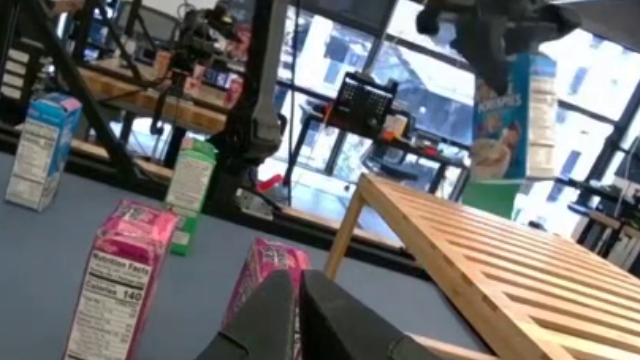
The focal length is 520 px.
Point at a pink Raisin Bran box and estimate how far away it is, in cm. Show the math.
Location: (138, 229)
Edge pixels: (80, 294), (145, 315)
Size in the image = √((145 − 80)² + (315 − 294)²) = 68 px
True size ≈ 3.9 cm
Distance = focal length × true size / size in the image = 520 × 3.9 / 68 = 29.8 cm
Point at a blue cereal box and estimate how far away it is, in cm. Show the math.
Location: (54, 110)
Edge pixels: (24, 205), (60, 94)
Size in the image = √((60 − 24)² + (205 − 94)²) = 117 px
True size ≈ 12.7 cm
Distance = focal length × true size / size in the image = 520 × 12.7 / 117 = 56.4 cm
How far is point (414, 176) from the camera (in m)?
4.59
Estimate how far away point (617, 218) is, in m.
3.45
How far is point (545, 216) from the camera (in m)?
4.40
